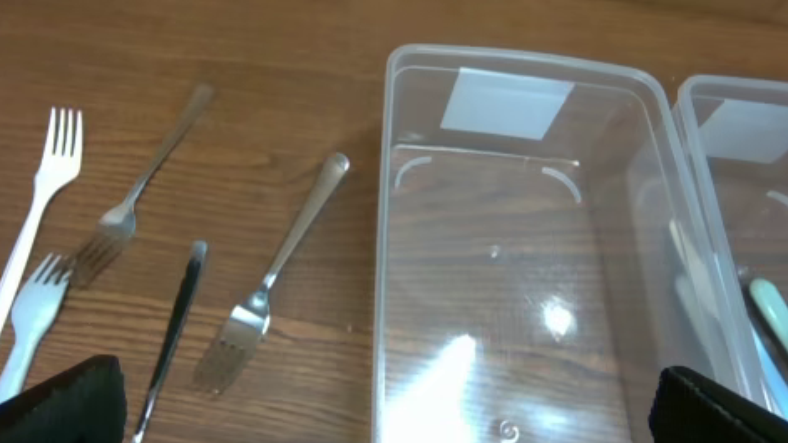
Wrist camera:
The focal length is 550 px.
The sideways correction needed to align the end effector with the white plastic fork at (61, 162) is two hundred thirty-five millimetres to the left.
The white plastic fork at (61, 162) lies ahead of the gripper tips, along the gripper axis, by two hundred eighty-two millimetres.
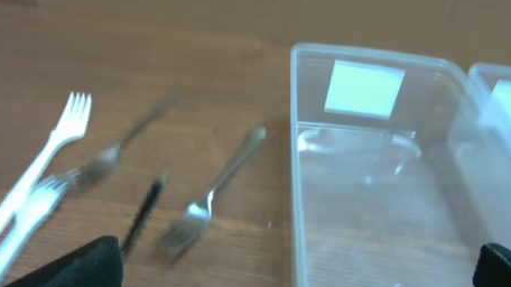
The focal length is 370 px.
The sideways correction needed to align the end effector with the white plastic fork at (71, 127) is two hundred forty-one millimetres to the left.
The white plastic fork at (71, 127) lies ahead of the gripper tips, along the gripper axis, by two hundred sixty-nine millimetres.
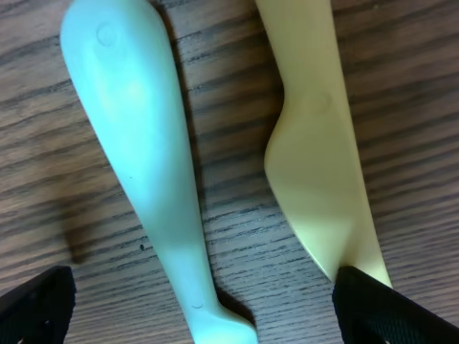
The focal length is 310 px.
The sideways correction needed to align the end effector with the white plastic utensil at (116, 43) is sixteen millimetres to the left.
